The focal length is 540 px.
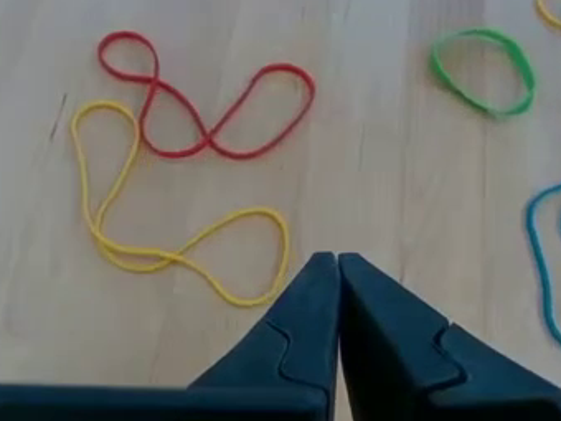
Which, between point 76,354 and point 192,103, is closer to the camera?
point 76,354

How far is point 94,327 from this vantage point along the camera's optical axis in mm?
208

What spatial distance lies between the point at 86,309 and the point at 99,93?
97 millimetres

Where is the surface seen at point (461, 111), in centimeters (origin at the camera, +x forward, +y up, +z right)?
(28.3, 5.3, 9.6)

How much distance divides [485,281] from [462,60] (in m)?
0.124

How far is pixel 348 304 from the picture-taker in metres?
0.087

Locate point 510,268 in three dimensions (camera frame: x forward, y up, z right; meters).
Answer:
(0.258, -0.027, 0.110)

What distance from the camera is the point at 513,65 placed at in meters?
0.302

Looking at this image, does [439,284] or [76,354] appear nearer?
[76,354]

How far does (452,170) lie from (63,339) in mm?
194

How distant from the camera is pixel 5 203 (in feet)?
0.707

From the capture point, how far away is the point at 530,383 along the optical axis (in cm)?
5.9

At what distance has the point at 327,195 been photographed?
9.81 inches

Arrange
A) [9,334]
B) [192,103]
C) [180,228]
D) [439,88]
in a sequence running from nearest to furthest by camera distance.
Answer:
[9,334]
[180,228]
[192,103]
[439,88]

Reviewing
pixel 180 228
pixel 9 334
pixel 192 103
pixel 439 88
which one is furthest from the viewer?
pixel 439 88

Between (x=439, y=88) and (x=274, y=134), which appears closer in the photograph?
(x=274, y=134)

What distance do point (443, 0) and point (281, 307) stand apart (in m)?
0.281

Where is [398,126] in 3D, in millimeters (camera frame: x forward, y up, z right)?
(271, 43, 60)

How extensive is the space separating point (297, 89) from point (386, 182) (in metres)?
0.063

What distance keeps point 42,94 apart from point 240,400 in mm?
233

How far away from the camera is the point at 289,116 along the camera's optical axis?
258 mm

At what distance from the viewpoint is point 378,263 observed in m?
0.244

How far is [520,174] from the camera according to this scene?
0.277m
